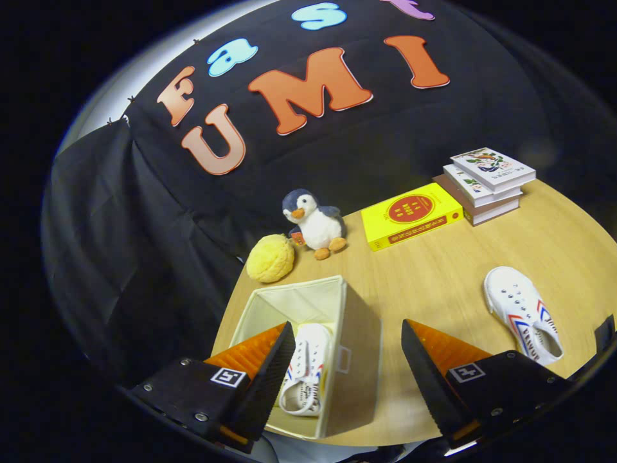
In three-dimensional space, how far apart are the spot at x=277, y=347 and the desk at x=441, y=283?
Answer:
35.8 cm
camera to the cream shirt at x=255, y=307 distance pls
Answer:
cream shirt not found
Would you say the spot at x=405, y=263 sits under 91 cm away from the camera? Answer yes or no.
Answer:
yes
